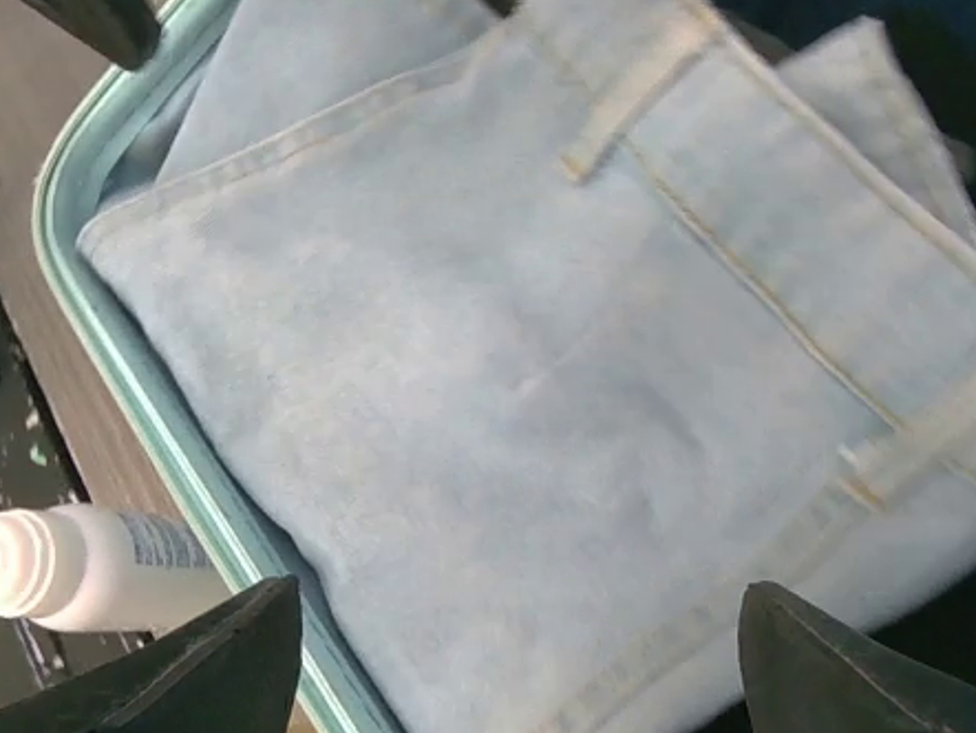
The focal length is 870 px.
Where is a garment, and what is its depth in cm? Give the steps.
Position in the image: (573, 343)
Endpoints: (305, 556), (862, 159)
Span in the image = sqrt((862 - 305)^2 + (556 - 159)^2) = 684 px
Real span: about 20.0 cm
Depth = focal length * real span / span in the image = 870 * 20.0 / 684 = 25.4 cm
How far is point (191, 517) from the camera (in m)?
0.273
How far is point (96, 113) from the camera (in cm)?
31.3
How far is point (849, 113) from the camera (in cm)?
22.0
